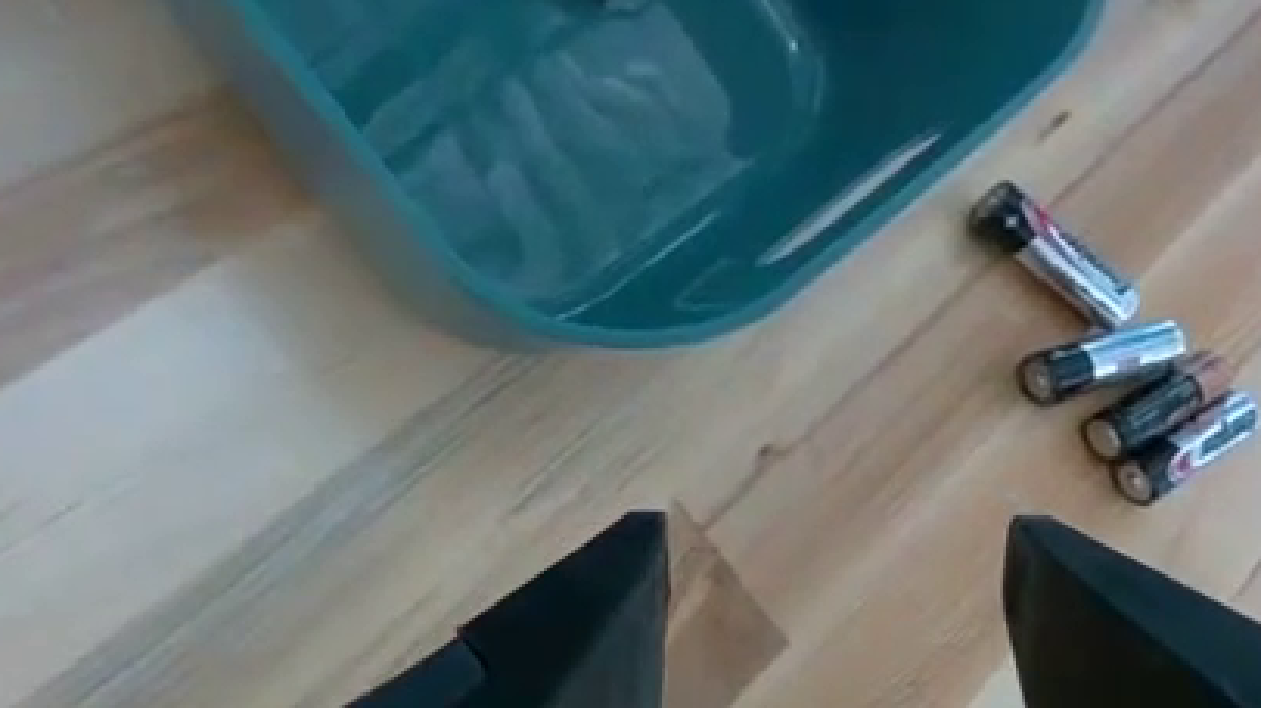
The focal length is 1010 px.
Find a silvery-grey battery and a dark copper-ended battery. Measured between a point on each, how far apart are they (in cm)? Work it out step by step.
Silvery-grey battery: pixel (1014, 225), depth: about 25.4 cm
Dark copper-ended battery: pixel (1160, 405), depth: about 26.4 cm
Difference across the image: about 6.1 cm
Depth difference = 26.4 - 25.4 = 1.0 cm
Straight-line distance = sqrt(difference across the image^2 + depth difference^2) = sqrt(6.1^2 + 1.0^2) = 6.2 cm
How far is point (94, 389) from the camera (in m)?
0.170
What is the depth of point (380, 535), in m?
0.187
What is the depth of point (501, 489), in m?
0.198
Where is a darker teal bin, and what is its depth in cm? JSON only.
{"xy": [607, 166], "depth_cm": 21.4}
